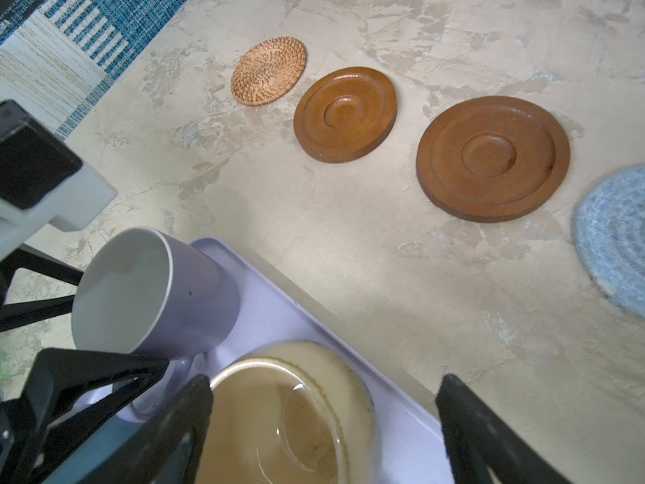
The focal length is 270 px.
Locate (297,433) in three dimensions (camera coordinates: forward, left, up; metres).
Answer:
(0.197, 0.018, -0.128)

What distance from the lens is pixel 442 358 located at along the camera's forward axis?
19.4cm

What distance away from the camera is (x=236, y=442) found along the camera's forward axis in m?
0.16

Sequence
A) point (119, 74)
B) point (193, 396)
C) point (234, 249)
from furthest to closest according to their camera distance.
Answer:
point (119, 74), point (234, 249), point (193, 396)

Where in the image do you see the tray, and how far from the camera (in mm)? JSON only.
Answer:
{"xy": [261, 301], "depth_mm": 248}

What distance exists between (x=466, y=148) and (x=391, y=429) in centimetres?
21.4

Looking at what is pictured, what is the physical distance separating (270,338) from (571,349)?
8.38 inches

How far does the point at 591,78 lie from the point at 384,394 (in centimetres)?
29.6

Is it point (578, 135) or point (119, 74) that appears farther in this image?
point (119, 74)

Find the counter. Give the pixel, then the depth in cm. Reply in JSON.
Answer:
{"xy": [360, 273], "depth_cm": 23.2}

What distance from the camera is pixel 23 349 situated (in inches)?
12.79

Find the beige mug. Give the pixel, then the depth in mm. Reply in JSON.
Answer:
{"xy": [289, 418], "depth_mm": 200}

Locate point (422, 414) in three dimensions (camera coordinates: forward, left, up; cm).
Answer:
(18.5, -6.7, -10.9)

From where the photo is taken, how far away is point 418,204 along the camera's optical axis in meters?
0.24

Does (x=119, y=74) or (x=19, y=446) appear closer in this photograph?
(x=19, y=446)

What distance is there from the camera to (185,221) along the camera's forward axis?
314 millimetres

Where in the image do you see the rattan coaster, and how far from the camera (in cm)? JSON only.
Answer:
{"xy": [269, 71], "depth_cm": 34.9}

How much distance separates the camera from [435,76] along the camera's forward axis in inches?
10.80

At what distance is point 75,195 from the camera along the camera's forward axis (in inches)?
5.23

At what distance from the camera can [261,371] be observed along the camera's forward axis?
0.485 ft

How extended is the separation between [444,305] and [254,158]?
0.792 feet
